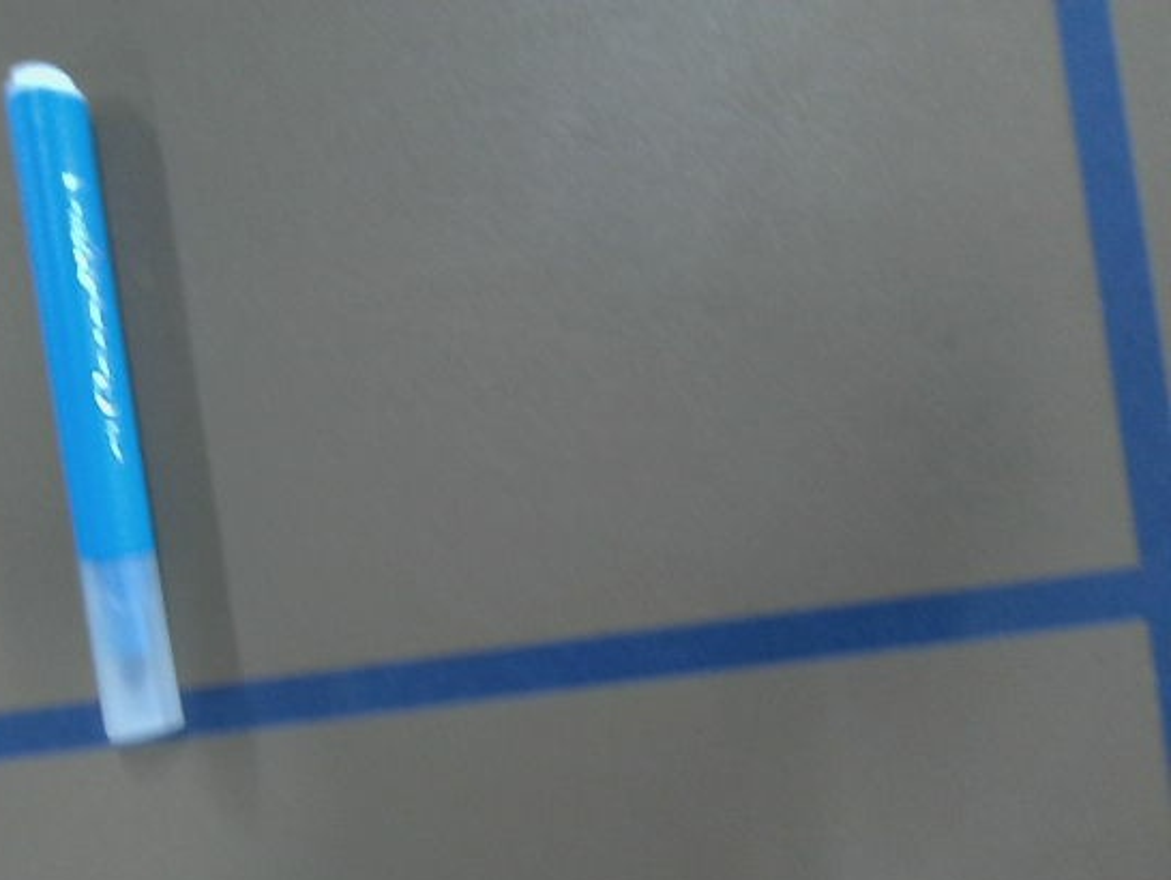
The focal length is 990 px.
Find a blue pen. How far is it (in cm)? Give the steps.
Position in the image: (48, 112)
Opposite edges: (40, 63), (146, 739)
Apparent size = √((146 - 40)² + (739 - 63)²) = 684 px
True size ≈ 13.9 cm
Distance = focal length · true size / apparent size = 990 · 13.9 / 684 = 20.1 cm
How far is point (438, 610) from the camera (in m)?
0.20
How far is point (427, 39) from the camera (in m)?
0.20
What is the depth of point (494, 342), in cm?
20.2
